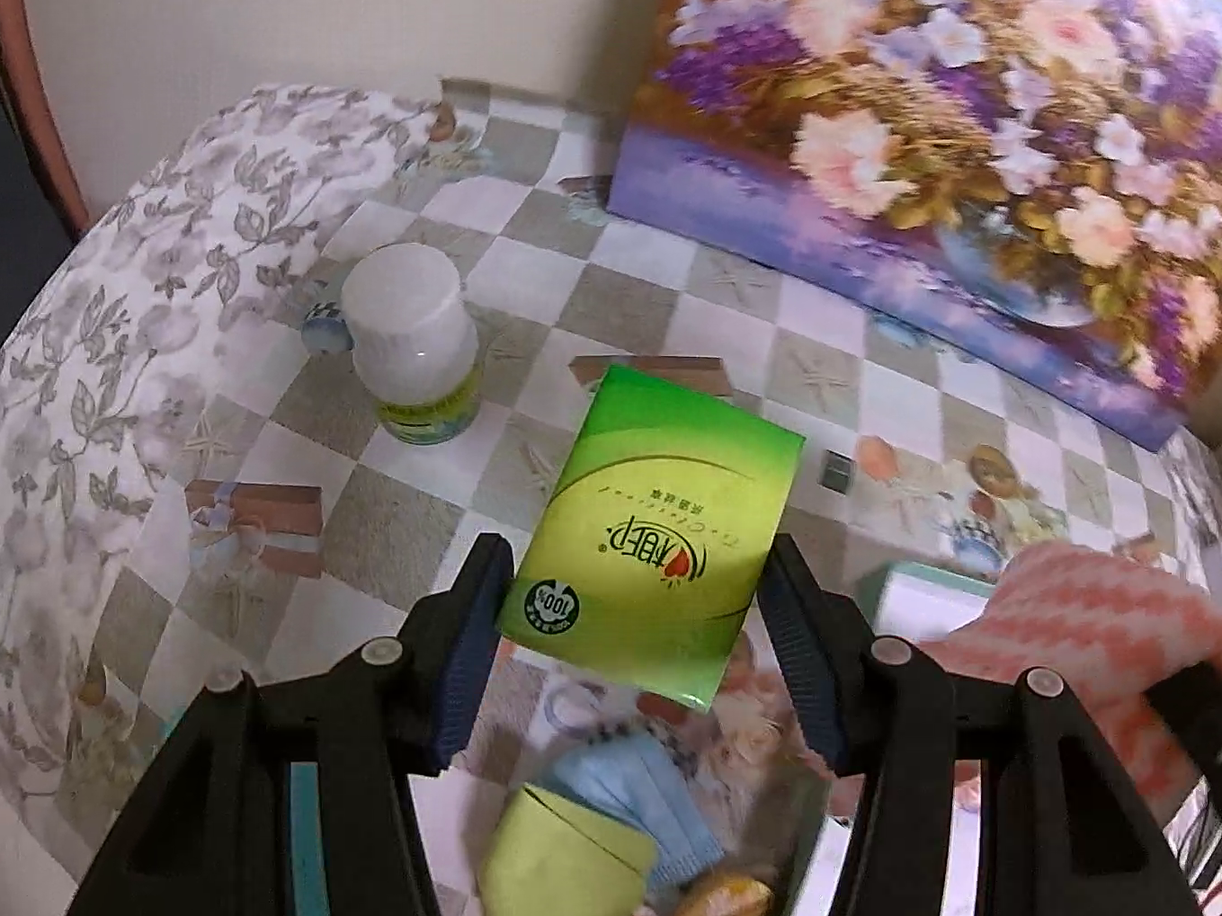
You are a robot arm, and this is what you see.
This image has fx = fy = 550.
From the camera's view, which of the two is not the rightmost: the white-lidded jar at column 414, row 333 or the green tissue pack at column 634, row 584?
the white-lidded jar
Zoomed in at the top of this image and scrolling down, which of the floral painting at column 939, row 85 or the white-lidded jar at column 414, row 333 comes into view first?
the floral painting
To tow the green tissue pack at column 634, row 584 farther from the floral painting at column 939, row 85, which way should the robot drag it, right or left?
left
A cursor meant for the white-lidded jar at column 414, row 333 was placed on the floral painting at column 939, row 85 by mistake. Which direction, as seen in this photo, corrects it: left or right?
left
